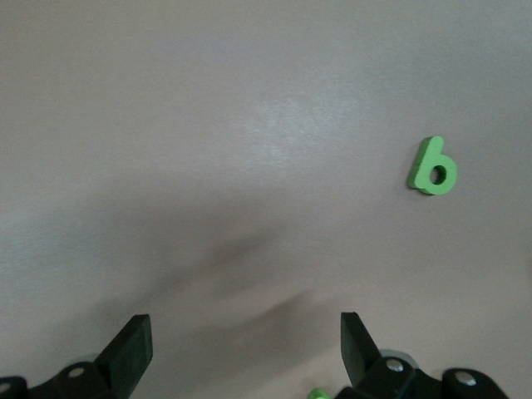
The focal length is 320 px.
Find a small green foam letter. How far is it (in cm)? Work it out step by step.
Pixel: (431, 160)
Edges: (415, 158), (456, 174)
Size in pixels = √((456 - 415)² + (174 - 158)²) = 44 px
Actual size ≈ 2.6 cm
Depth = focal length × actual size / size in pixels = 320 × 2.6 / 44 = 18.9 cm
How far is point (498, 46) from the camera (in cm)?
19.3
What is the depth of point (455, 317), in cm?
20.5
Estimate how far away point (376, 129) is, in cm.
19.1
